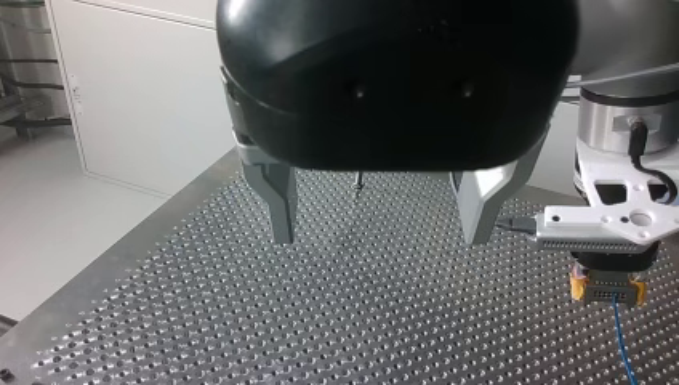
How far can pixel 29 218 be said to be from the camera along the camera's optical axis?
5.700 ft

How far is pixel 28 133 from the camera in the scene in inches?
83.66

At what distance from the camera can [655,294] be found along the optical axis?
697 mm

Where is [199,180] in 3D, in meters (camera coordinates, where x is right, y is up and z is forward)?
(-0.241, 0.045, 0.807)

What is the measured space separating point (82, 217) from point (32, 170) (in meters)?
0.411

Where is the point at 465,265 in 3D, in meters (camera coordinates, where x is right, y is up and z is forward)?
(0.174, -0.083, 0.704)

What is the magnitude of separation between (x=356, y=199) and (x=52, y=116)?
1.872 metres

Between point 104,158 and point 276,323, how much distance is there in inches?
62.37

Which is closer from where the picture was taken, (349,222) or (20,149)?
(349,222)

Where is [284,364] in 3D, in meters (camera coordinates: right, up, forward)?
(-0.066, -0.169, 0.526)

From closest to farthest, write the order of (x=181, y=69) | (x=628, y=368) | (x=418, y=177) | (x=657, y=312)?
(x=628, y=368)
(x=657, y=312)
(x=418, y=177)
(x=181, y=69)

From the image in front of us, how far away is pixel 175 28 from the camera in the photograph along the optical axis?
1500mm

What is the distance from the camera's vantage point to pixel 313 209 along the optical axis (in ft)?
2.543

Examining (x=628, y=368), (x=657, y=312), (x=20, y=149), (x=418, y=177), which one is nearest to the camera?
(x=628, y=368)

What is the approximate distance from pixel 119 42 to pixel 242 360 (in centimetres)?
141.2

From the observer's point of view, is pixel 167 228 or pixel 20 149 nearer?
pixel 167 228

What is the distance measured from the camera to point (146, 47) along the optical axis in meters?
1.564

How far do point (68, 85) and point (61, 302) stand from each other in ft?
4.777

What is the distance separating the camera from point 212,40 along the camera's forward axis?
4.883ft

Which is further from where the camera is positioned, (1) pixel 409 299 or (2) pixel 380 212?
(2) pixel 380 212

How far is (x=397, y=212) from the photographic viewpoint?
0.799 metres

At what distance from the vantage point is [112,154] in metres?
1.857

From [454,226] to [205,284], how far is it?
0.395 metres
